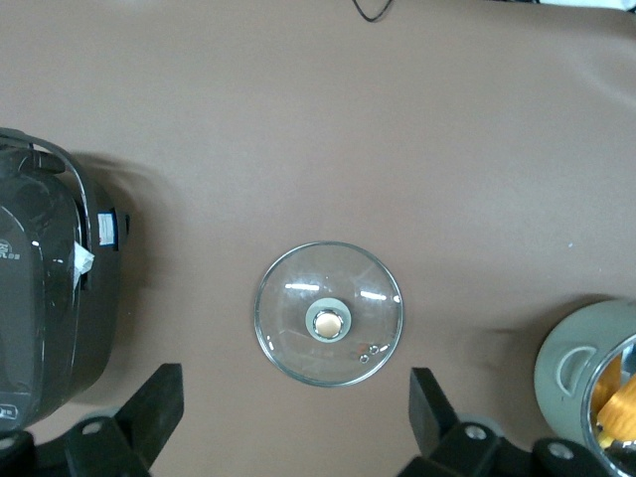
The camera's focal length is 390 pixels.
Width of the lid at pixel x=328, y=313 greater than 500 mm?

No

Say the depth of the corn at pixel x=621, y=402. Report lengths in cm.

54.9 cm

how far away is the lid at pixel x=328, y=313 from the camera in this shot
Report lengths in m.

0.575 m

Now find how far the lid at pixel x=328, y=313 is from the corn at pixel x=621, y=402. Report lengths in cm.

43.9 cm

